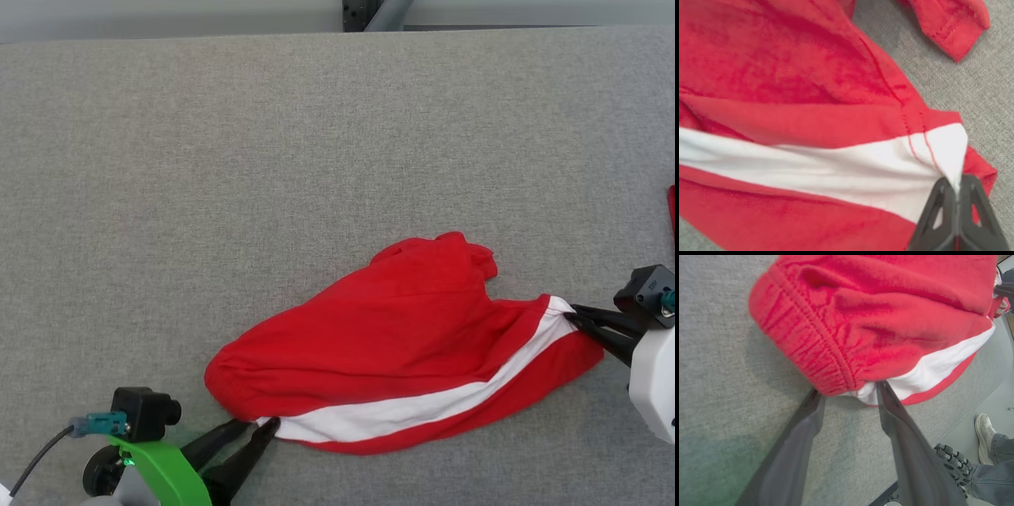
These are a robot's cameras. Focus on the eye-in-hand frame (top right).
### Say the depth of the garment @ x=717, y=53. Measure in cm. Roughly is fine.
14 centimetres

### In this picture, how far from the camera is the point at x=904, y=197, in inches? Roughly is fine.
5 inches

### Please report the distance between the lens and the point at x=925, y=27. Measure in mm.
145 millimetres

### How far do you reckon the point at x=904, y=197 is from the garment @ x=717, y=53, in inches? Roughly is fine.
3 inches

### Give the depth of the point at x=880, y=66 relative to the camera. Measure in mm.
126 millimetres

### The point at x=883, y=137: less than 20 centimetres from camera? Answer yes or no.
yes

